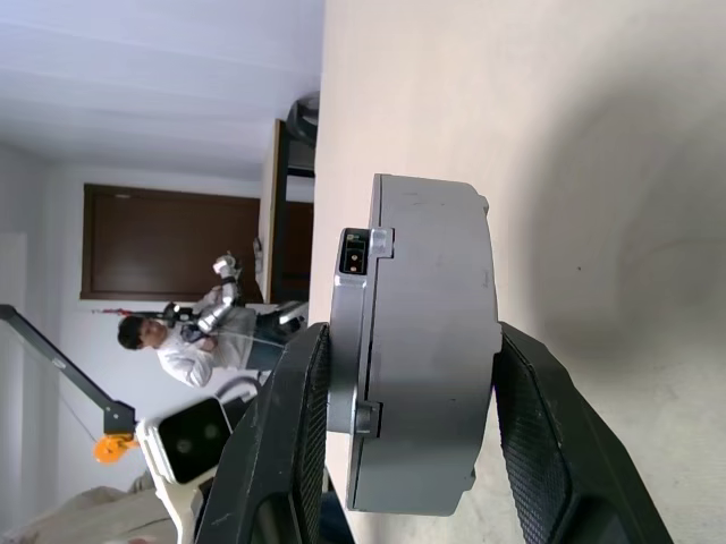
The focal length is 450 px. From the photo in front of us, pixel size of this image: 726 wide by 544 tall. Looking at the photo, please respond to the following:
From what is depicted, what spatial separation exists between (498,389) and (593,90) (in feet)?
0.40

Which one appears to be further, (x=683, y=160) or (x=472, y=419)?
(x=683, y=160)

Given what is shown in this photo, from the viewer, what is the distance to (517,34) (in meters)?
0.20

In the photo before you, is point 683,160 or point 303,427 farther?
point 683,160

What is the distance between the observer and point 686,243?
11.8 cm

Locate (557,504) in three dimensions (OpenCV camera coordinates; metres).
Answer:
(0.029, 0.034, 0.065)

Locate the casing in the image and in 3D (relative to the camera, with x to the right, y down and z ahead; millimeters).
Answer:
(427, 341), at (13, 13, 85)

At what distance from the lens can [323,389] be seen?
89 mm

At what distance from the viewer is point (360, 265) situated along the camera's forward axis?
0.09 meters

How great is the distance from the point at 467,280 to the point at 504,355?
1.6 cm

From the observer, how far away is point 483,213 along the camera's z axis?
102 millimetres

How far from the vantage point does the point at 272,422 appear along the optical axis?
69 millimetres

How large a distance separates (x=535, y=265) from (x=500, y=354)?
0.343ft

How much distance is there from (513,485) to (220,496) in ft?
0.17

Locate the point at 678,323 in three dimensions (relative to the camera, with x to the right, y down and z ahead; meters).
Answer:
(0.086, 0.014, 0.119)

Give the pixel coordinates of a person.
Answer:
(171, 341)

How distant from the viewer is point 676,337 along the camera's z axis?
119 mm

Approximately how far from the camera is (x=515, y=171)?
0.20 metres

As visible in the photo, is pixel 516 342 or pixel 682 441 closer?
pixel 516 342
